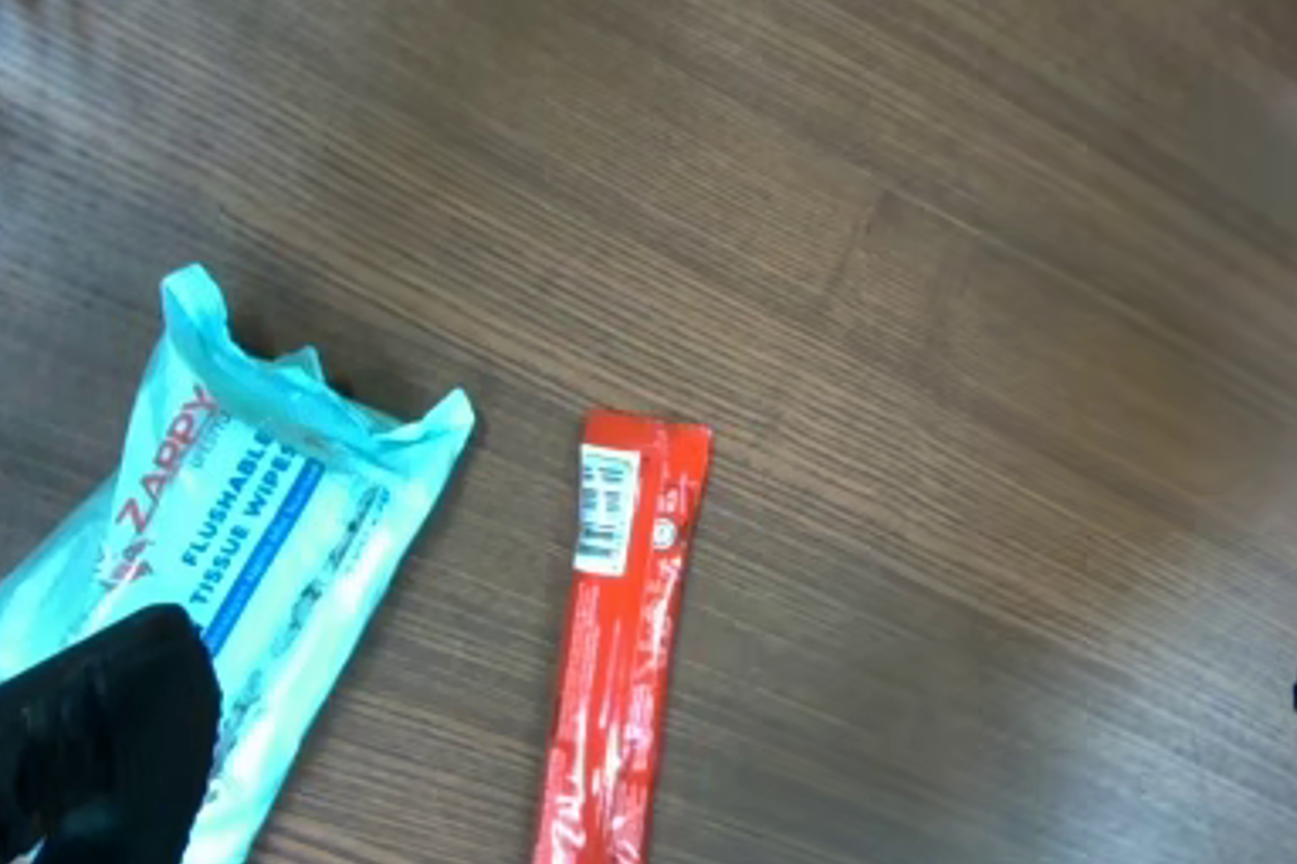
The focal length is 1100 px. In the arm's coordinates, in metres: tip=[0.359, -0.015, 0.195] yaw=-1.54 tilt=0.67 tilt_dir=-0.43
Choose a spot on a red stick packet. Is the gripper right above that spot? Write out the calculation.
Red stick packet: at (645, 455)
Where the gripper would land: (499, 500)
Offset right in the image ≈ 0.037 m
Offset up in the image ≈ 0.012 m
Image right, in the arm's axes = (cos(yaw), sin(yaw)) = (cos(-1.54), sin(-1.54)) = (0.031, -1.000)
Image up, in the arm's axes = (-sin(yaw), cos(yaw)) = (1.000, 0.031)
Move = offset right × image right + offset up × image up = 0.037 × (0.031, -1.000) + 0.012 × (1.000, 0.031) = (0.013, -0.037) m
Target = tip + move = (0.359, -0.015) + (0.013, -0.037) = (0.372, -0.052) m
Length of the move = √(0.013² + (-0.037)²) = 0.039 m
Lined up (within 0.02 m)? 0.039 ≥ 0.02, so no
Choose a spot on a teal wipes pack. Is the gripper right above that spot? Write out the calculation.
Teal wipes pack: at (255, 516)
Where the gripper would land: (499, 500)
Offset right in the image ≈ -0.056 m
Offset up in the image ≈ 0.000 m
Image right, in the arm's axes = (cos(yaw), sin(yaw)) = (cos(-1.54), sin(-1.54)) = (0.031, -1.000)
Image up, in the arm's axes = (-sin(yaw), cos(yaw)) = (1.000, 0.031)
Move = offset right × image right + offset up × image up = -0.056 × (0.031, -1.000) + 0.000 × (1.000, 0.031) = (-0.002, 0.056) m
Target = tip + move = (0.359, -0.015) + (-0.002, 0.056) = (0.357, 0.041) m
Length of the move = √((-0.002)² + 0.056²) = 0.056 m
Lined up (within 0.02 m)? 0.056 ≥ 0.02, so no
